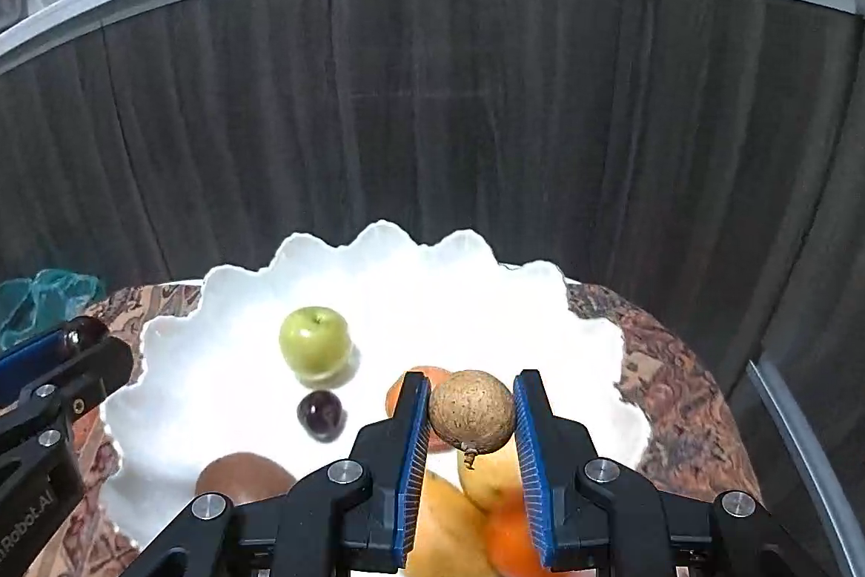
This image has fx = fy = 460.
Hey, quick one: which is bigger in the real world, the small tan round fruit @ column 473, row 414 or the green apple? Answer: green apple
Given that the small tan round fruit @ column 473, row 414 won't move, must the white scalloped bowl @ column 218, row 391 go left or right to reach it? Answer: right
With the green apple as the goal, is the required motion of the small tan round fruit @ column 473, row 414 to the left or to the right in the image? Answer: left
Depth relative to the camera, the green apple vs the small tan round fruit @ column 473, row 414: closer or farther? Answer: farther
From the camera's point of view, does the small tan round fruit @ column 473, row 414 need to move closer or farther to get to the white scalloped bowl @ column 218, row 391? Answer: farther
